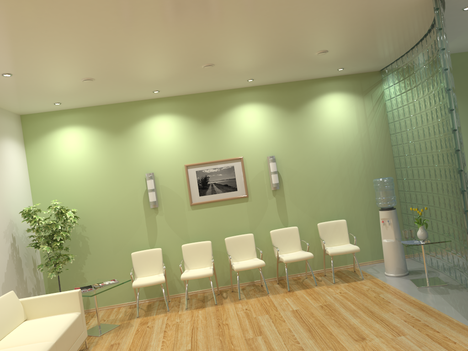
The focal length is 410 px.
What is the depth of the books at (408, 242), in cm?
559.6
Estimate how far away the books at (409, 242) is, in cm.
563.2
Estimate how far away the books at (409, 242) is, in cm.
561.4
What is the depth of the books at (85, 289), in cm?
555.3
